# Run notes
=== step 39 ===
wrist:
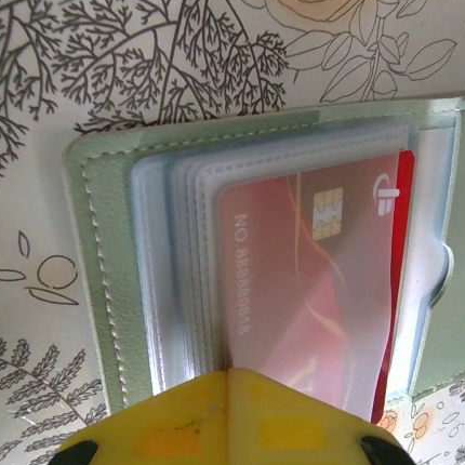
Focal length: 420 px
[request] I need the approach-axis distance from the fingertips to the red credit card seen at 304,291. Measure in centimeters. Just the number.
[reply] 1.2
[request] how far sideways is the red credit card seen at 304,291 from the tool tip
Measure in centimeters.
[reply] 1.7 right
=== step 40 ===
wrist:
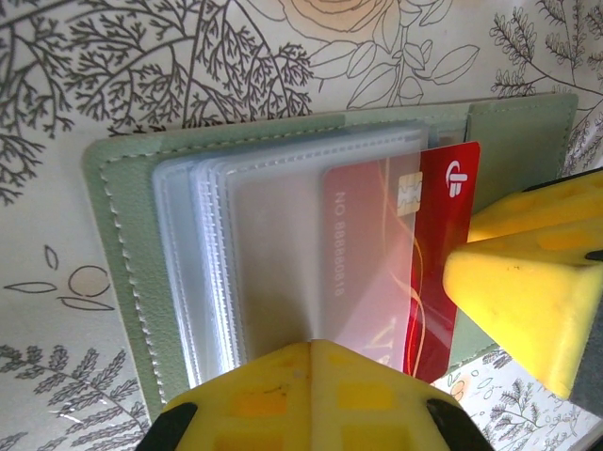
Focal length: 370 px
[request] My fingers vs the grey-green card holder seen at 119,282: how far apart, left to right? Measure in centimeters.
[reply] 4.1 left
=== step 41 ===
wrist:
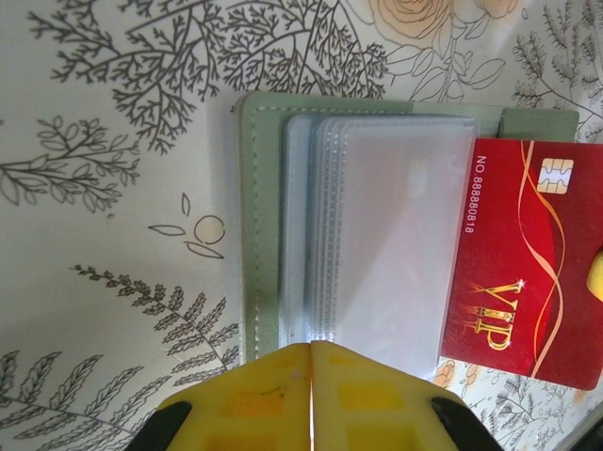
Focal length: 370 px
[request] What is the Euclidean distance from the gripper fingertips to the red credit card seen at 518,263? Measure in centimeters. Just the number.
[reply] 7.7
